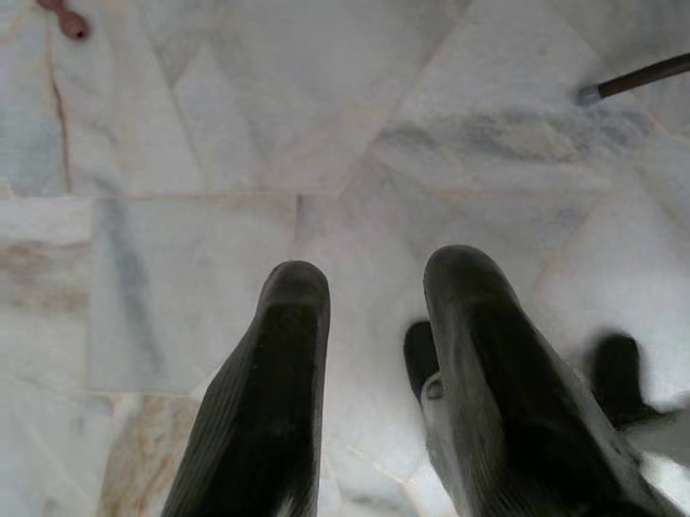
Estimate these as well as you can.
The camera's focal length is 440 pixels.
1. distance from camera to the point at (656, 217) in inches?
around 24.0 inches
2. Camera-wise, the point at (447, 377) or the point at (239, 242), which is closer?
the point at (447, 377)
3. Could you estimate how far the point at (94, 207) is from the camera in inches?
around 27.4 inches
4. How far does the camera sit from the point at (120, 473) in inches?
around 26.4 inches
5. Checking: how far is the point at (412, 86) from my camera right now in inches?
around 25.6 inches
